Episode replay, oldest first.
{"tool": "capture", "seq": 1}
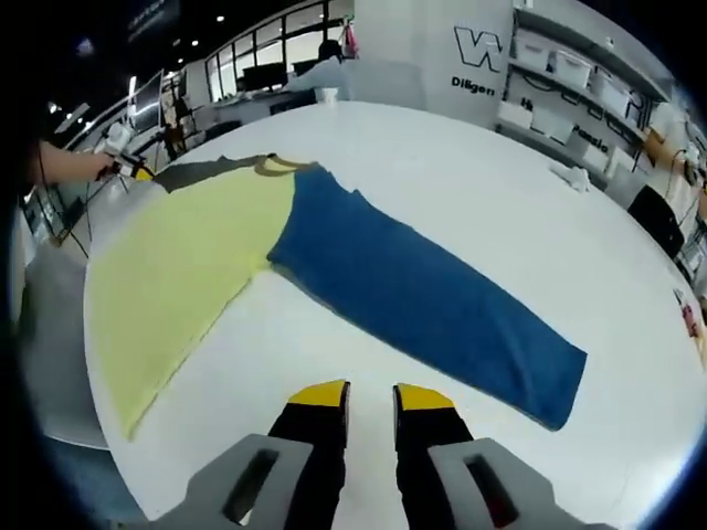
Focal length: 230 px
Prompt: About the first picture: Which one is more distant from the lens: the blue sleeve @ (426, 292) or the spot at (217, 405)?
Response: The blue sleeve @ (426, 292).

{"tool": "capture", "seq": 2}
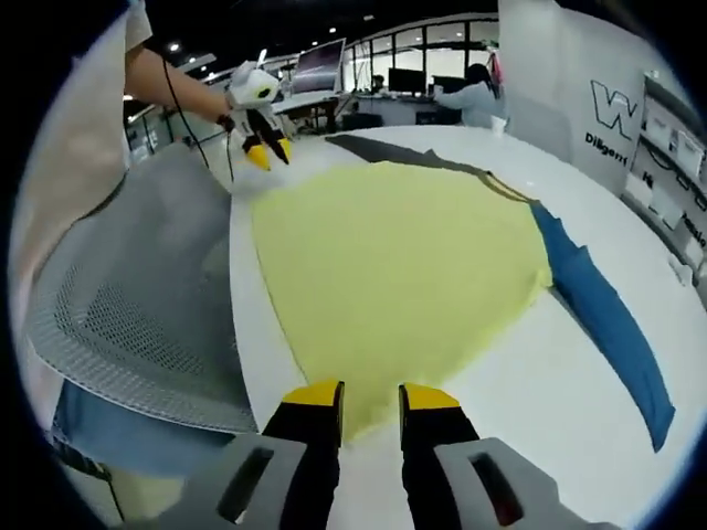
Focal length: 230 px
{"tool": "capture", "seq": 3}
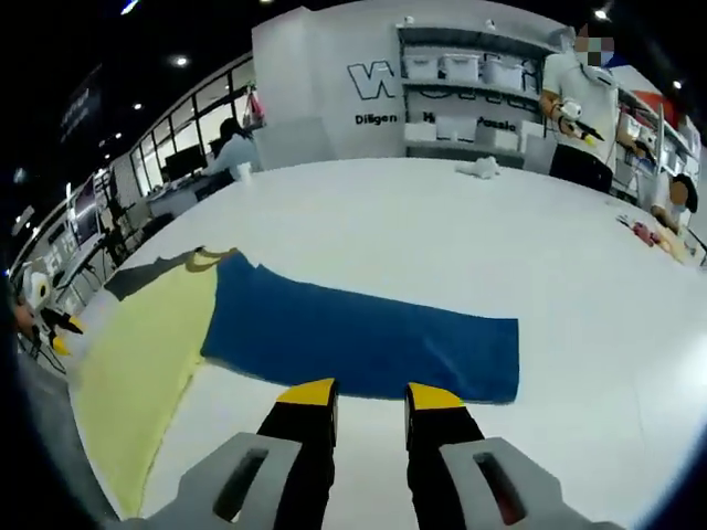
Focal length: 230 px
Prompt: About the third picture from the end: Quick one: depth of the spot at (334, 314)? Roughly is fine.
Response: 7 inches.

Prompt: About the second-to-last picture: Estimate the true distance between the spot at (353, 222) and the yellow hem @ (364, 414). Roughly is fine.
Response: 8 inches.

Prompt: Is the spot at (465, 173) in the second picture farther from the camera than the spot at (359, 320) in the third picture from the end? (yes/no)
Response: Yes.

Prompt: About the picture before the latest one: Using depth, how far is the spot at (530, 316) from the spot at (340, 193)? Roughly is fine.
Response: 11 inches.

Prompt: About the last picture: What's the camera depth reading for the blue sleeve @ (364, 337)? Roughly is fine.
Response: 8 inches.

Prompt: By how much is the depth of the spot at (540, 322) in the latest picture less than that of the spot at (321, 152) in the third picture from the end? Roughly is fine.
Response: 8 inches.

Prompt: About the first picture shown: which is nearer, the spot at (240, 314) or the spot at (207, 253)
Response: The spot at (240, 314).

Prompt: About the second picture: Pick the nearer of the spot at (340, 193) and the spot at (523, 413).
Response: The spot at (523, 413).

